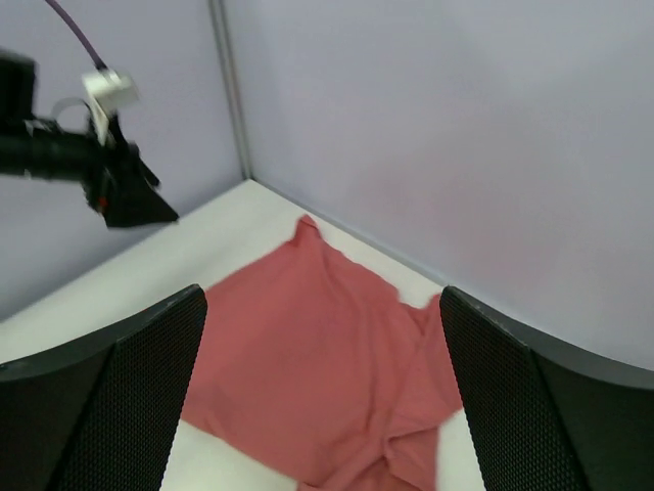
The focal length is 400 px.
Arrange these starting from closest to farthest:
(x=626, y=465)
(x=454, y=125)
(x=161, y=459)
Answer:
(x=626, y=465) < (x=161, y=459) < (x=454, y=125)

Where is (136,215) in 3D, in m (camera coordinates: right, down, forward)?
(-0.221, -0.034, 0.459)

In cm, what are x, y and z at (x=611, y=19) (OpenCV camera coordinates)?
(31.1, -24.7, 43.5)

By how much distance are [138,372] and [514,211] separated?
64.7 cm

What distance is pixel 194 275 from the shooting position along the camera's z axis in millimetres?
842

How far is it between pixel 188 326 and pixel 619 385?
115 millimetres

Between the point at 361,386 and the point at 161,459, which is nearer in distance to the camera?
the point at 161,459

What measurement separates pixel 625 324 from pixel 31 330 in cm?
103.5

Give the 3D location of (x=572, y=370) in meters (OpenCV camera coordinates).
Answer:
(0.046, 0.023, 0.074)

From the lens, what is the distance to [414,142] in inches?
27.37

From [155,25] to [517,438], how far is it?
2.961 feet

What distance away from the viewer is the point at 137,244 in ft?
3.011

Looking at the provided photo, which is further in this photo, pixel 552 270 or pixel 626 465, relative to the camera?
pixel 552 270

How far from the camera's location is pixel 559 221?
59.6 cm

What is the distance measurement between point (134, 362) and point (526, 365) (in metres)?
0.090

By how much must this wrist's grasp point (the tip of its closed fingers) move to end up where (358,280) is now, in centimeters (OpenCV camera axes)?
(6.2, 5.3, 65.4)

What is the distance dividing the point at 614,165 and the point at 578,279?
19.9 cm

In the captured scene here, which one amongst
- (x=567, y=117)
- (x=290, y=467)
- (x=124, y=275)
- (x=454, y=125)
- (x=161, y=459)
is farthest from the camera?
(x=124, y=275)

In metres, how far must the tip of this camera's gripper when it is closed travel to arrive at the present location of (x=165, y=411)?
0.064

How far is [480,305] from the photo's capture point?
121 millimetres

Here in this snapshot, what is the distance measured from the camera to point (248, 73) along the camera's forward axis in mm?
888

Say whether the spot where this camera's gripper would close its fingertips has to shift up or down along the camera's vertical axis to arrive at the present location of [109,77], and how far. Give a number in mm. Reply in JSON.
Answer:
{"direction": "up", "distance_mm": 188}

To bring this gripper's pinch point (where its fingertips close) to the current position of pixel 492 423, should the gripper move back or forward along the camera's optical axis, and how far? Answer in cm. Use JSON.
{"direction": "back", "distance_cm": 4.4}

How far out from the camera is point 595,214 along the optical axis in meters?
0.556

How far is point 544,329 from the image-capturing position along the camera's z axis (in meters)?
0.725

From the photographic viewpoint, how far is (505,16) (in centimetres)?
50.0

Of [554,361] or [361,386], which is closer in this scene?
[554,361]
